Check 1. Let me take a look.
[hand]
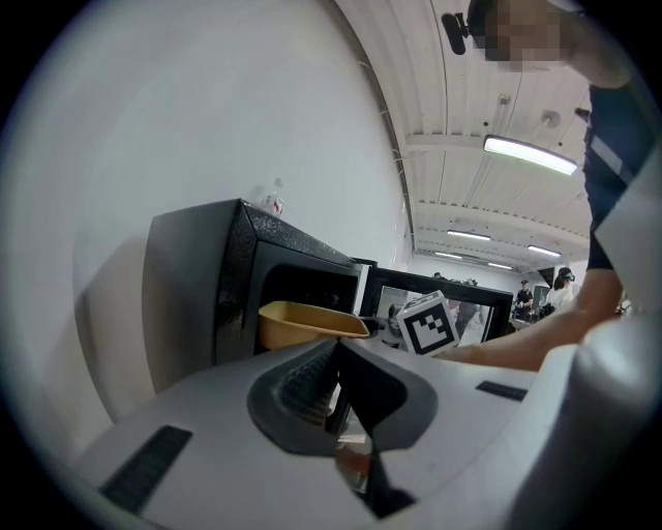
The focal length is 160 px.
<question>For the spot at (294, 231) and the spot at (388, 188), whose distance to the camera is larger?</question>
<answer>the spot at (388, 188)</answer>
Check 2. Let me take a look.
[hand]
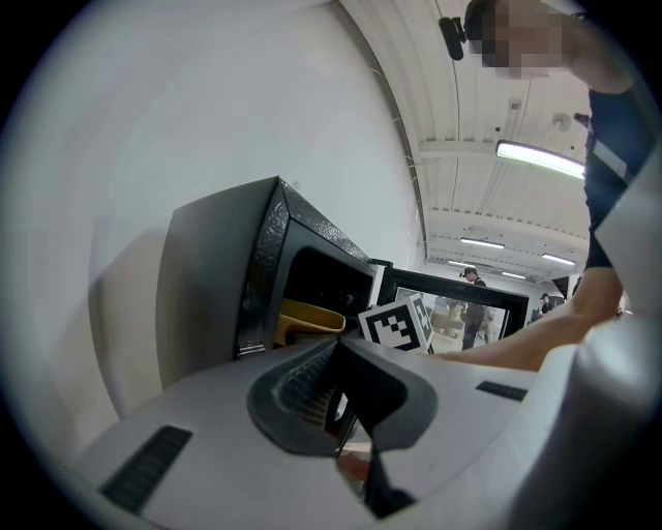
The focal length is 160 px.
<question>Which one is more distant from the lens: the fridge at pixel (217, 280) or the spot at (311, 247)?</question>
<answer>the spot at (311, 247)</answer>
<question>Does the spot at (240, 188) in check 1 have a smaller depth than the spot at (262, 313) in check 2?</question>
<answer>no</answer>
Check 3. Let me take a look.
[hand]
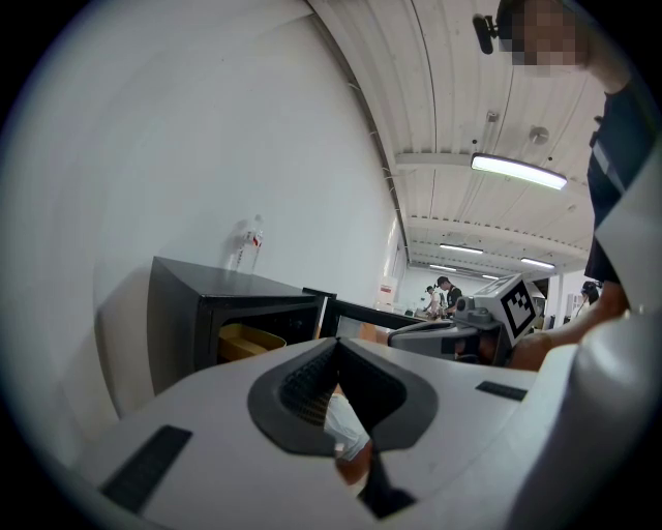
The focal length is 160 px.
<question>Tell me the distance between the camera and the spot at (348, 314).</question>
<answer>0.44 metres</answer>
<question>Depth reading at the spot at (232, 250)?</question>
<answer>0.53 metres</answer>
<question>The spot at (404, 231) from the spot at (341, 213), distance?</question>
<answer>3.32 metres</answer>
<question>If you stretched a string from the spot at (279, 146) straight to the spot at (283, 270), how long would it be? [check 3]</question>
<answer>0.60 metres</answer>
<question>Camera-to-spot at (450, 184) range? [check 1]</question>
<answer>2.21 metres</answer>
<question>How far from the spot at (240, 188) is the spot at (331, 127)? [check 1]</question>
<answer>0.64 metres</answer>
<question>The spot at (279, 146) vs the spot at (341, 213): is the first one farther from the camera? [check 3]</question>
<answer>no</answer>
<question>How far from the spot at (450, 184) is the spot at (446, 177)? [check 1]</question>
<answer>0.20 metres</answer>
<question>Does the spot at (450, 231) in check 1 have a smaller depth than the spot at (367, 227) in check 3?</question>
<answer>no</answer>
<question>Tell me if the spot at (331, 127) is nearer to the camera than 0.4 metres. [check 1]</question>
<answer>no</answer>
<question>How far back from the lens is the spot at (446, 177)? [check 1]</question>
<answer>2.10 metres</answer>
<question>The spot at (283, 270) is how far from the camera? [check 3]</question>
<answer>0.78 metres</answer>
